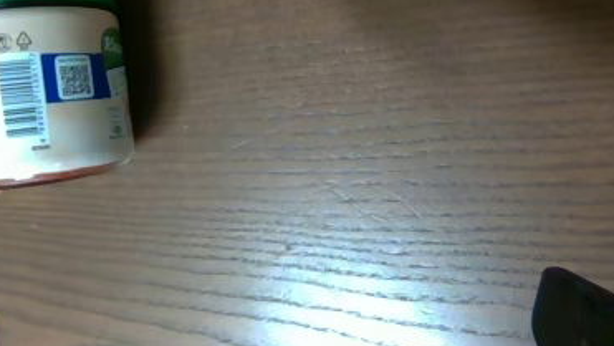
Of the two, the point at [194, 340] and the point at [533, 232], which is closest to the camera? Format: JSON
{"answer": "point at [533, 232]"}
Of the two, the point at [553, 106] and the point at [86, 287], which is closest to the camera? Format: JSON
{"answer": "point at [553, 106]"}
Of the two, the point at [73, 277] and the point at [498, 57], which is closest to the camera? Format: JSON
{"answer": "point at [498, 57]"}
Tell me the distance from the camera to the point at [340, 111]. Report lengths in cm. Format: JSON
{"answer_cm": 20.4}
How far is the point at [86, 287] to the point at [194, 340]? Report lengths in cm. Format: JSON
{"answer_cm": 5.9}
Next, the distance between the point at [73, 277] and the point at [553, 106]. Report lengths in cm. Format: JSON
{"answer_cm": 21.7}
